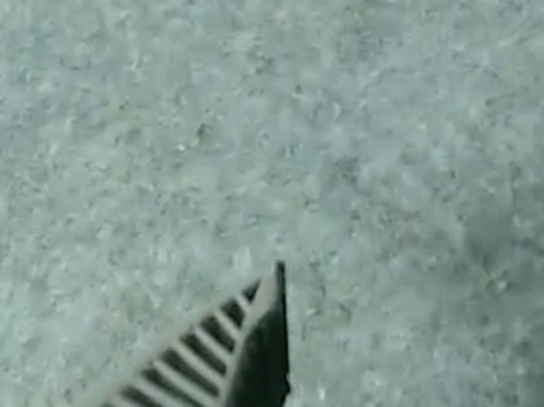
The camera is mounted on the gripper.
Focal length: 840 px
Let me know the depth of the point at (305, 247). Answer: Its depth is about 9.6 inches.
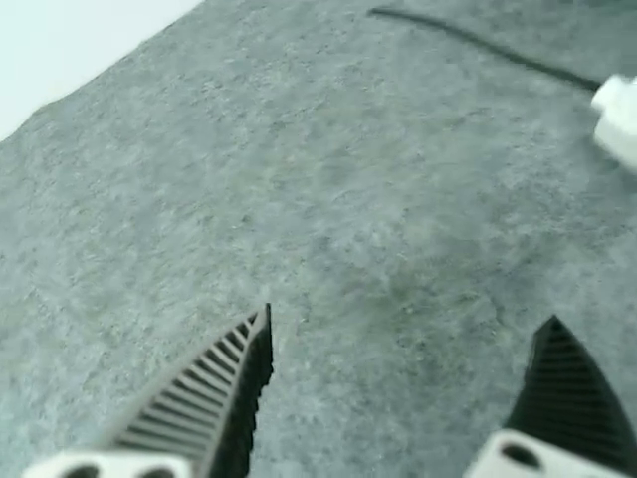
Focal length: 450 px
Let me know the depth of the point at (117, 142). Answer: Its depth is about 13.2 inches.
